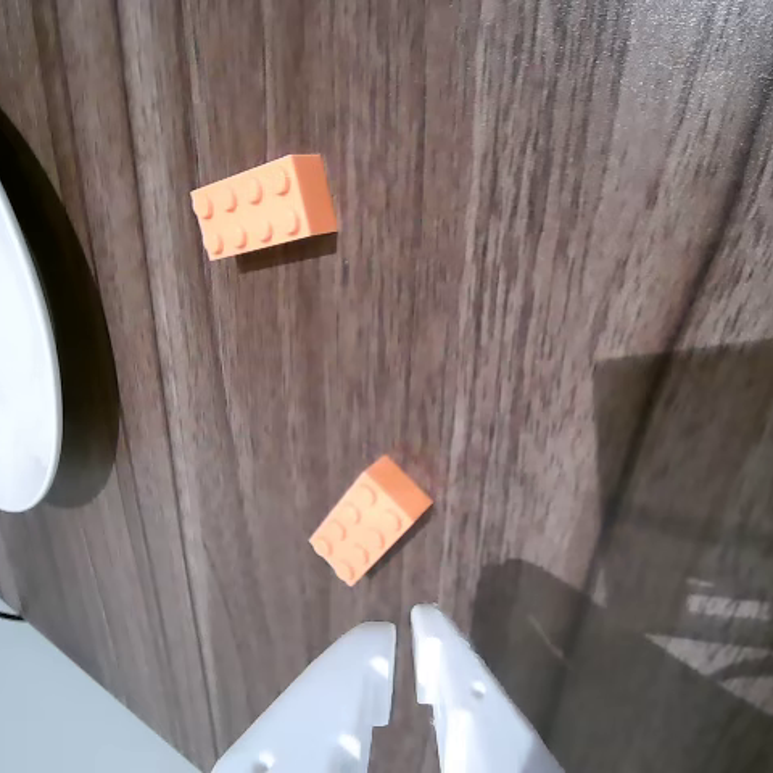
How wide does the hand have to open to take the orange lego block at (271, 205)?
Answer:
1.6 cm
